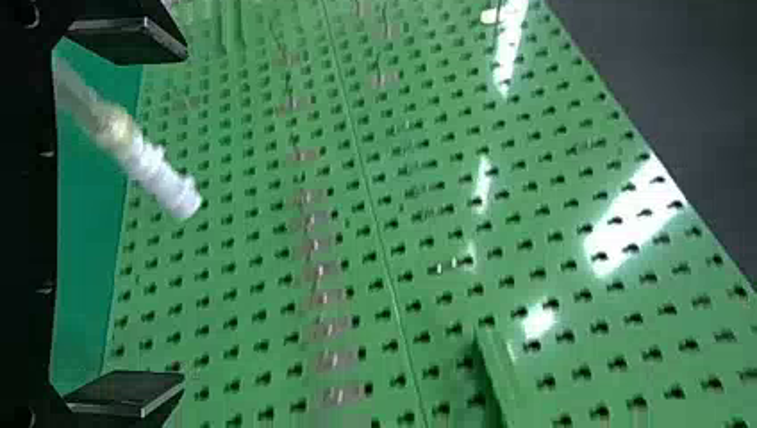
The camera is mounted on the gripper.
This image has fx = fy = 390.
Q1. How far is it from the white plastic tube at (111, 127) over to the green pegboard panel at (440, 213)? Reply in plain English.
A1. About 19.0 in.

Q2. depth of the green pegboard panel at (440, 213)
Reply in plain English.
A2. Depth: 26.5 in.

